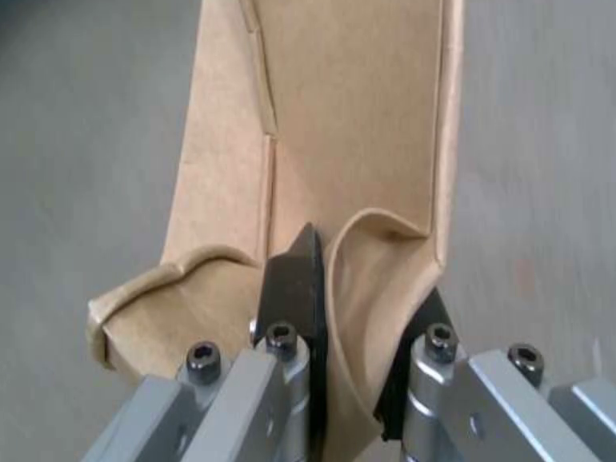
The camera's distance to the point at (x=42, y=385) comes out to 13.6 inches.
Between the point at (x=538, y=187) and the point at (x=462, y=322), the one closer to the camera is the point at (x=462, y=322).
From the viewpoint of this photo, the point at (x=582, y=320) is 13.4 inches away.
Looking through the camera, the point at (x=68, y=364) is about 14.1 inches away.
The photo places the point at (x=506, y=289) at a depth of 14.5 inches.
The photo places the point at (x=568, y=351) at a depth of 12.8 inches.
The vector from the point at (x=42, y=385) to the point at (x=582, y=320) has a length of 18.9 inches.
